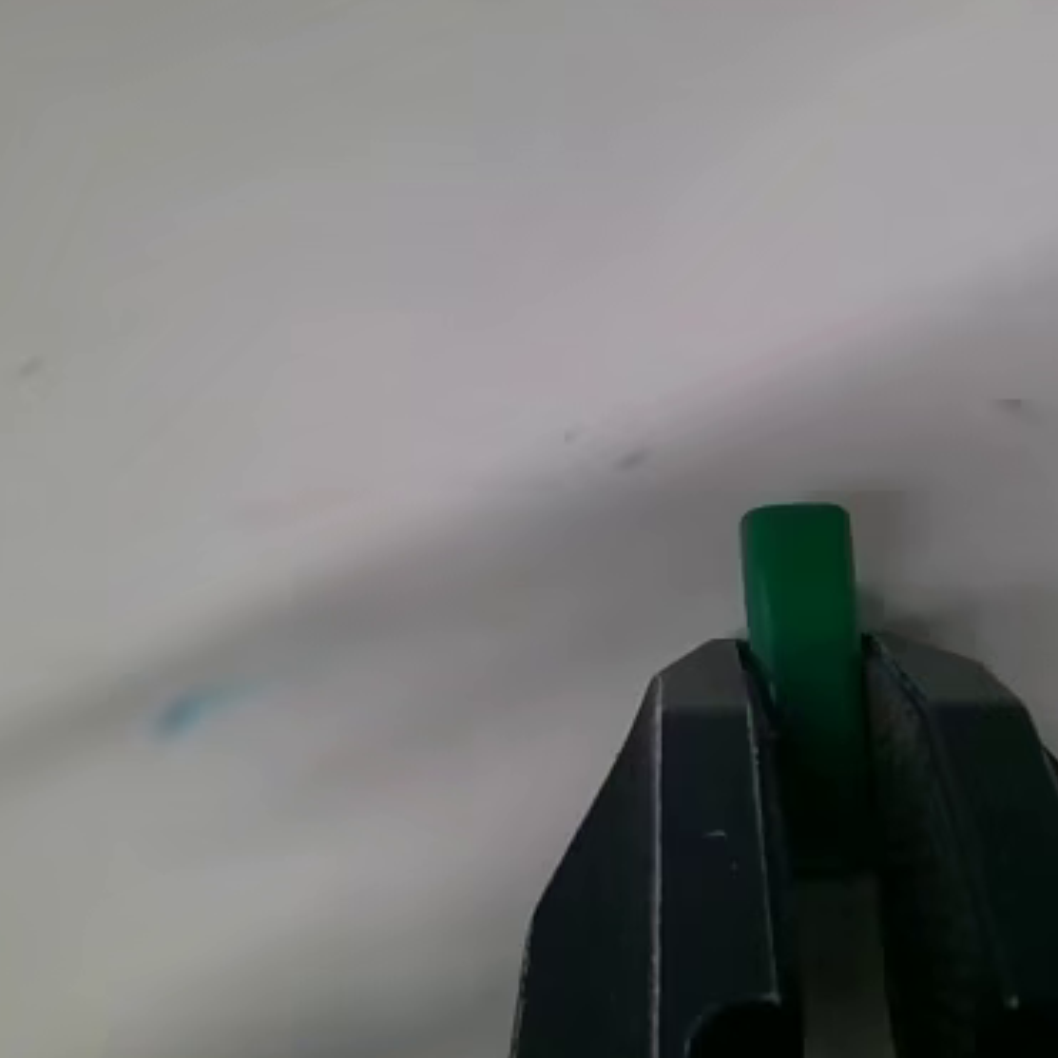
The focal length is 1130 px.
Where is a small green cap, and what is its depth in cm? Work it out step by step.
Location: (797, 608)
Endpoints: (794, 506), (826, 864)
Size in pixels = √((826 - 794)² + (864 - 506)²) = 359 px
Actual size ≈ 3.1 cm
Distance from the camera = focal length × actual size / size in pixels = 1130 × 3.1 / 359 = 9.8 cm
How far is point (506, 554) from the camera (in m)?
0.111
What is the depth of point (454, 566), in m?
0.111
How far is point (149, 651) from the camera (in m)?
0.106
